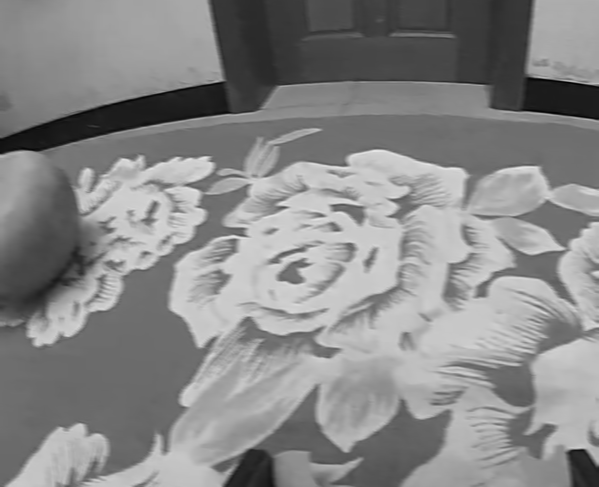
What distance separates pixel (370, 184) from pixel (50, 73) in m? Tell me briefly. 1.94 metres or so.
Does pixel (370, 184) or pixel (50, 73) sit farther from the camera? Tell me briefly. Pixel (50, 73) is further away.
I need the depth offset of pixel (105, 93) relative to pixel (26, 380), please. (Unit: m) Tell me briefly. Pixel (105, 93) is 1.53 metres farther back.
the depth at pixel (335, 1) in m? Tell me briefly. About 1.50 metres from the camera.
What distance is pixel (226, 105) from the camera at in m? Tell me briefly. I'd say 1.64 metres.
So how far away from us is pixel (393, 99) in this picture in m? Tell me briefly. Close to 1.52 metres.
